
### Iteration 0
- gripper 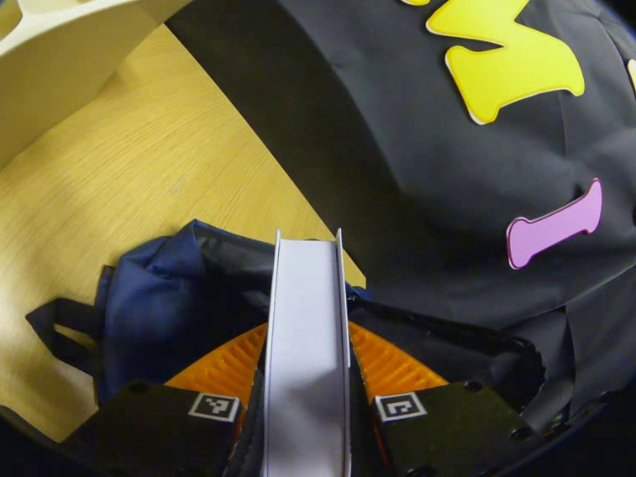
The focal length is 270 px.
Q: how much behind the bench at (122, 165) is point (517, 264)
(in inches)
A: 10.3 inches.
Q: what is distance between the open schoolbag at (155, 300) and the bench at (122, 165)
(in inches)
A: 5.9 inches.
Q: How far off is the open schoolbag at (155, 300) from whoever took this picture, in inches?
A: 7.0 inches.

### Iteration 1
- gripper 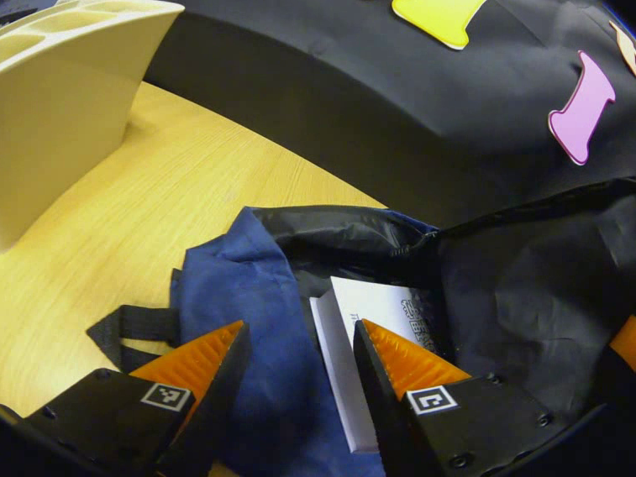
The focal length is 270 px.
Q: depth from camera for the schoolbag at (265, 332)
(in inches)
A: 6.4 inches.
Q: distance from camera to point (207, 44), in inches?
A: 11.7 inches.
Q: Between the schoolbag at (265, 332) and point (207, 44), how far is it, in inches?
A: 18.6 inches.

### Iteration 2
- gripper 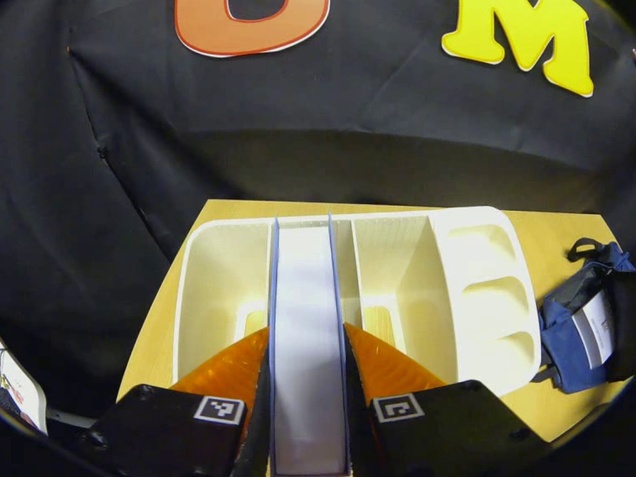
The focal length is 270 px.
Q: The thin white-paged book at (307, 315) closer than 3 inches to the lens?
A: No.
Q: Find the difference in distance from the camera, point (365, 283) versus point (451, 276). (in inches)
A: 5.3 inches.

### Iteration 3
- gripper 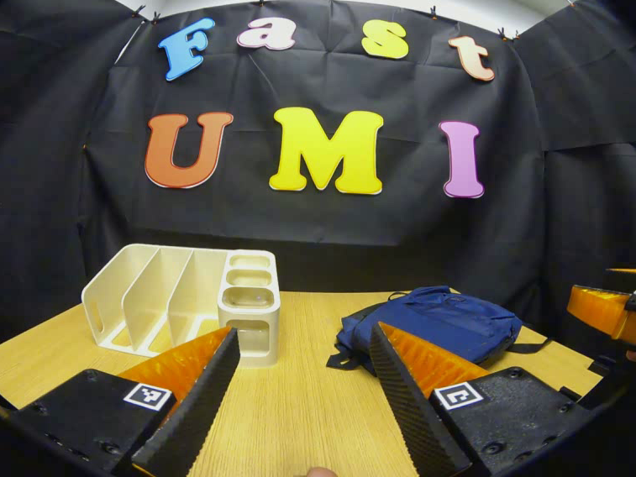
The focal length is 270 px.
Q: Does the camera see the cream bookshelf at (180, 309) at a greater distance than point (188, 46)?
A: No.
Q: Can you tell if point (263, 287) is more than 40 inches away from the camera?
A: No.
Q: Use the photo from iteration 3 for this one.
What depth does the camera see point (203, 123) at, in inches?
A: 28.5 inches.
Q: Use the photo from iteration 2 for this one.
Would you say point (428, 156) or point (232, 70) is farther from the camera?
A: Point (428, 156).
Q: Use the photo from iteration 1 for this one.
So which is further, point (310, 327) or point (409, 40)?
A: Point (409, 40).
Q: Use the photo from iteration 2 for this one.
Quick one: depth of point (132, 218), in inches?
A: 22.7 inches.
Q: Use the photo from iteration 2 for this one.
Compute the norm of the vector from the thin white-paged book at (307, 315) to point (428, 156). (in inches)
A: 16.4 inches.
